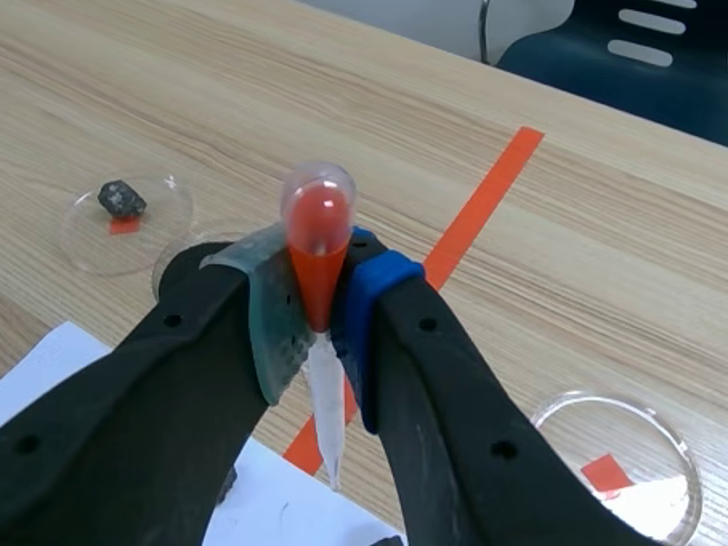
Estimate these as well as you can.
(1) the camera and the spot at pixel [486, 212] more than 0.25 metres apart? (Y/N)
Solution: Y
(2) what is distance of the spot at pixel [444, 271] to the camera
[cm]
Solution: 41.2
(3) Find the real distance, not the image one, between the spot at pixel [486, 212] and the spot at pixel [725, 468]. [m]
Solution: 0.212
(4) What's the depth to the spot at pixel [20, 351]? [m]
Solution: 0.378
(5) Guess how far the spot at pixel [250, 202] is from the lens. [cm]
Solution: 45.2
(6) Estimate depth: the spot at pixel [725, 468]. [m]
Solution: 0.332
